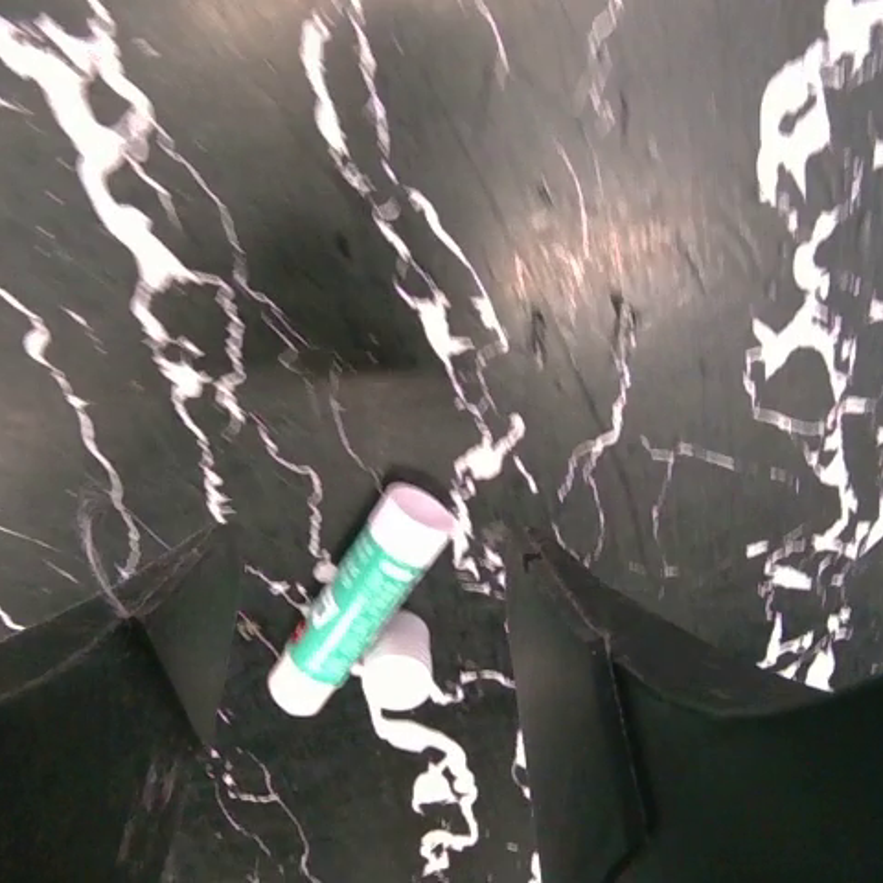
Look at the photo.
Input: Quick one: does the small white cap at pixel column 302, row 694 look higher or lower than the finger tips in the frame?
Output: Lower
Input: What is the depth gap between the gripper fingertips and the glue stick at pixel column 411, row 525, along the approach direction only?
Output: 1.4 in
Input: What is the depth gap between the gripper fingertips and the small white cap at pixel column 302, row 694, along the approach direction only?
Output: 0.4 in
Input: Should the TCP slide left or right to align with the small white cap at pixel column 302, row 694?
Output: Left
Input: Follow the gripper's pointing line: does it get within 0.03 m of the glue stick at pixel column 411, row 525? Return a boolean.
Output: False
